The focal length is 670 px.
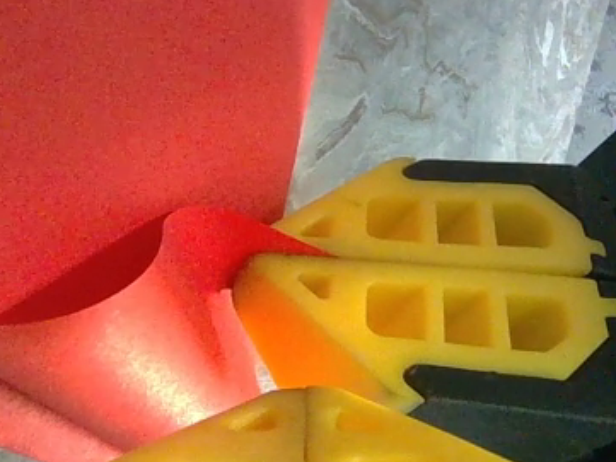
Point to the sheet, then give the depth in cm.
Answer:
(28, 21), 7.2 cm

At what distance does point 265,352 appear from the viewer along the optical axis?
0.127m

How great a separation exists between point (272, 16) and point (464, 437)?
78mm

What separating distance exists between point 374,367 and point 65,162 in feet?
0.185

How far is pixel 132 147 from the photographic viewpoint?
95mm

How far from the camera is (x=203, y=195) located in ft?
0.377

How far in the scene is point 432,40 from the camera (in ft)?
0.630

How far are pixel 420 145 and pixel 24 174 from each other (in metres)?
0.153

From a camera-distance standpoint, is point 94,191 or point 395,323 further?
point 395,323

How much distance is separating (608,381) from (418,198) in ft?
0.149

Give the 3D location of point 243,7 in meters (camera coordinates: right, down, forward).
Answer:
(-0.011, -0.036, 0.106)

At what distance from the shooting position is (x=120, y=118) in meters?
0.091

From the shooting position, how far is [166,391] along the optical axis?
112 millimetres

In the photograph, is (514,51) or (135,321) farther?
(514,51)

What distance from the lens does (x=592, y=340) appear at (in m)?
0.112

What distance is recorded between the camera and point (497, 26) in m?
0.249

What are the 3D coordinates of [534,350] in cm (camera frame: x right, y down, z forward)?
(3.9, 2.0, 11.9)

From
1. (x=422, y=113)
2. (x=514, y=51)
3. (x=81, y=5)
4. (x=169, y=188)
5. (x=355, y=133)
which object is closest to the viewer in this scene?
(x=81, y=5)
